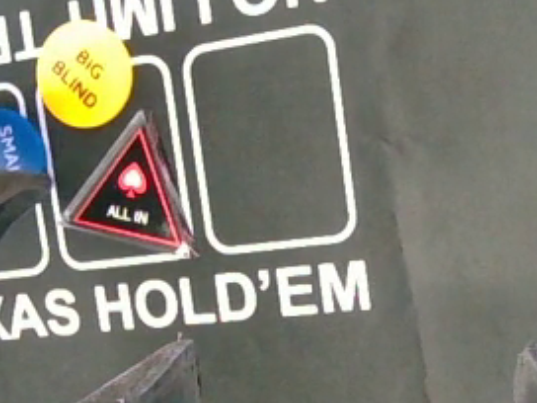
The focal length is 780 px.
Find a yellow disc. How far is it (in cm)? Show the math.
Pixel: (85, 60)
Opposite edges: (83, 20), (83, 127)
Span in the image = 127 - 20 = 107 px
True span ≈ 4.9 cm
Depth = focal length * true span / span in the image = 780 * 4.9 / 107 = 35.7 cm
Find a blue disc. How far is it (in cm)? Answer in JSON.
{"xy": [0, 135], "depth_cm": 36.5}
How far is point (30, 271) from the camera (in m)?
0.385
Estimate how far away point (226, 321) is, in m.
0.362
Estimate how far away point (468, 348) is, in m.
0.337
